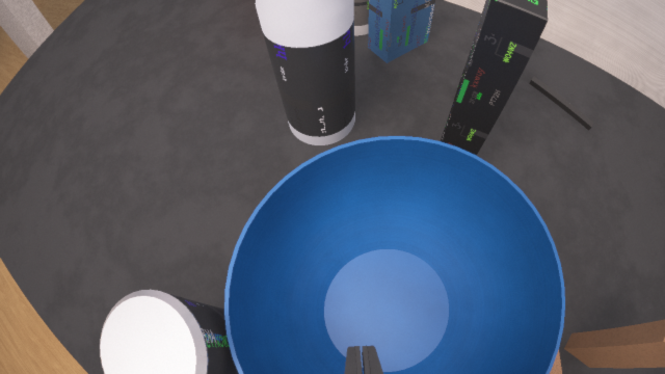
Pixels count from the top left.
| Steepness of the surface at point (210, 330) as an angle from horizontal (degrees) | 90 |
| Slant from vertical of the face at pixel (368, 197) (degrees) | 28 |
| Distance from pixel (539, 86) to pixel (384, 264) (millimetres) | 270 |
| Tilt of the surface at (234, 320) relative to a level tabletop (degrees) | 88 |
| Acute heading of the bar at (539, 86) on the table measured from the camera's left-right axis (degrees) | 45 |
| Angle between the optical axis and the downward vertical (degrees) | 25 |
